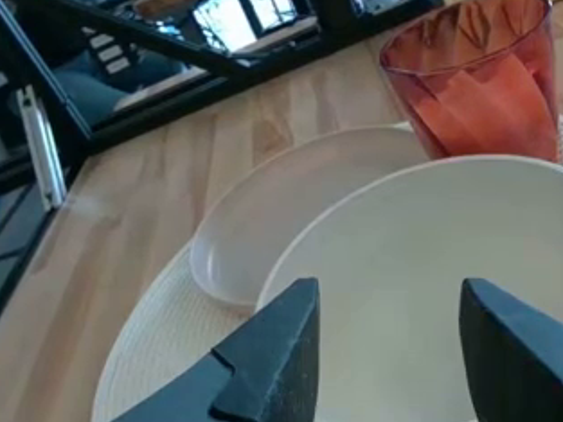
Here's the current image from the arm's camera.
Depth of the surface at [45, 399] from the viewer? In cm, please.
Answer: 40.1
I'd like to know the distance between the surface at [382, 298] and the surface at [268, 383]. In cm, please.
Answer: 23.2
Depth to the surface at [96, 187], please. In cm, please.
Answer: 67.8
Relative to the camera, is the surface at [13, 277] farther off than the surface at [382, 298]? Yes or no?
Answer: yes
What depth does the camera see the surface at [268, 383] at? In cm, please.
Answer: 6.8
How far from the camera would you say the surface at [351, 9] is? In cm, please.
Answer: 67.6
